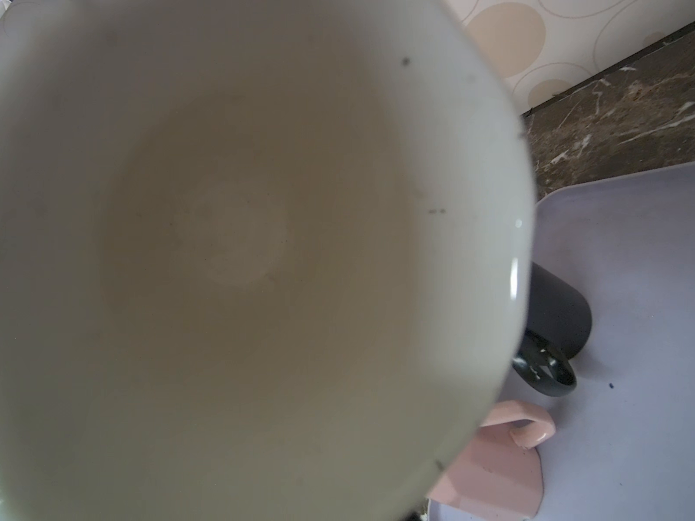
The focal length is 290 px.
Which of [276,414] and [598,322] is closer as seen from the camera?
[276,414]

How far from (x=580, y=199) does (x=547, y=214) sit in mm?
32

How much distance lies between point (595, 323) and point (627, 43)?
326 millimetres

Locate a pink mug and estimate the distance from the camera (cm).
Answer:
[505,469], 24.7 cm

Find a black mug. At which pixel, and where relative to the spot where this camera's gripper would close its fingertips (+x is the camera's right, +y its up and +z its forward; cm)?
(559, 316), offset (18.8, 0.5, 17.0)

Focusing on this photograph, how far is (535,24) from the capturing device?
387 millimetres

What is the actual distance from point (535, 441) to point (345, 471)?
27.5 cm

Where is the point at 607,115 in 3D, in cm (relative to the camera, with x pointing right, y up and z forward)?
(28.8, 15.2, 35.1)

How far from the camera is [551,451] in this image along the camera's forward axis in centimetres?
26.6

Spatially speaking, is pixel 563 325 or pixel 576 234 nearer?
pixel 563 325

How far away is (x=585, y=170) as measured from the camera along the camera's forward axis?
346 millimetres

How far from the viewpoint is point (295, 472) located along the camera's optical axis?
64 millimetres

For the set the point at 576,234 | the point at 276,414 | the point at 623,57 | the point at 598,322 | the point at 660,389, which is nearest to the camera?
the point at 276,414

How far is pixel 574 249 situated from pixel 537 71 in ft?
0.890

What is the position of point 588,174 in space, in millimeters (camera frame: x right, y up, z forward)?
(261, 89, 342)

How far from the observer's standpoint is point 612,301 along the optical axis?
271 mm

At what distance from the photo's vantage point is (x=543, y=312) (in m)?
0.258

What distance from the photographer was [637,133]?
1.032 ft

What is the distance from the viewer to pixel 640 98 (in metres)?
0.325
